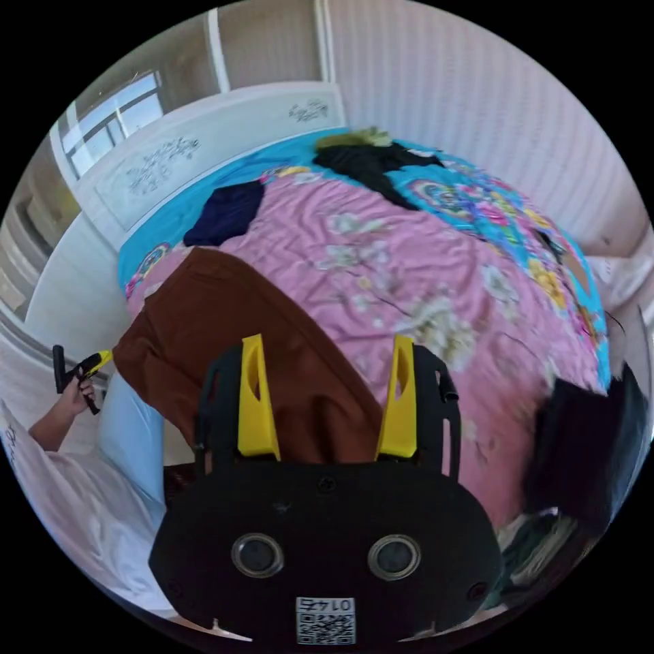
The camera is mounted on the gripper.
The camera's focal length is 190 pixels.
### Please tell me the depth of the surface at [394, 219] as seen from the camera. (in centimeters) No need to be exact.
~44 cm

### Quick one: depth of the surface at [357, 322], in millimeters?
~340 mm

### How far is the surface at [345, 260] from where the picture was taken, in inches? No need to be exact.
~16 in

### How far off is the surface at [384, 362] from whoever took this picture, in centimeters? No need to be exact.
~31 cm

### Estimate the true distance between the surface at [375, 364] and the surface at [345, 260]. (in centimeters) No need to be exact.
~23 cm

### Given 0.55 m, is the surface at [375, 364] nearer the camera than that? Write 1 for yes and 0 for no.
1

